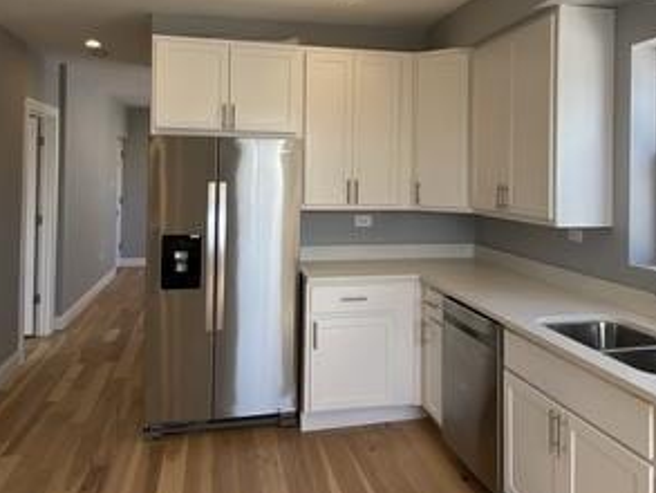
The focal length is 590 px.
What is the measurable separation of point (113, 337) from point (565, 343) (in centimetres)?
449

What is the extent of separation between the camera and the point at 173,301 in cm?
353

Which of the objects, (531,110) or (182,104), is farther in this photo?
(182,104)

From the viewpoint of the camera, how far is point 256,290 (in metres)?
3.60

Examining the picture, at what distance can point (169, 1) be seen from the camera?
3.52 metres

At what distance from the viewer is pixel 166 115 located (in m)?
3.58

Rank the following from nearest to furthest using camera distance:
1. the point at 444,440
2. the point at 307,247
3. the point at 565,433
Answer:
1. the point at 565,433
2. the point at 444,440
3. the point at 307,247

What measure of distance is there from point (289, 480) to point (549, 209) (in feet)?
6.14

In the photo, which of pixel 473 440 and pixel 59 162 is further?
pixel 59 162

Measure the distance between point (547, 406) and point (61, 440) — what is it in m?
2.70

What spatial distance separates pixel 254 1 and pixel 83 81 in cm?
335

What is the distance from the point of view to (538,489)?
2484 millimetres

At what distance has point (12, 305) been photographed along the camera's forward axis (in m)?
4.69

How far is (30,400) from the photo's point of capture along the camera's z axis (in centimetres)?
420

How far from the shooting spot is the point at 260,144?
136 inches

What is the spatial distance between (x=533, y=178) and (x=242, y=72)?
6.20ft

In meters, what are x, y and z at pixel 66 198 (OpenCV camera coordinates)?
(-2.51, -0.51, 5.78)

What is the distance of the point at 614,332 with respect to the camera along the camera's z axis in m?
2.63

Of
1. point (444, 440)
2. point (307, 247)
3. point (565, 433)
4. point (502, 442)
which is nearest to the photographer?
point (565, 433)

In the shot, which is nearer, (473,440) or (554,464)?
(554,464)

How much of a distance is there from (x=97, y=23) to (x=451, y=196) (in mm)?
2753

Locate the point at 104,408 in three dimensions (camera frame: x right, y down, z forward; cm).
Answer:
(-143, 100, 404)

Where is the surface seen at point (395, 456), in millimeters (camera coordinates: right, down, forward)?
(377, 1111, 3401)
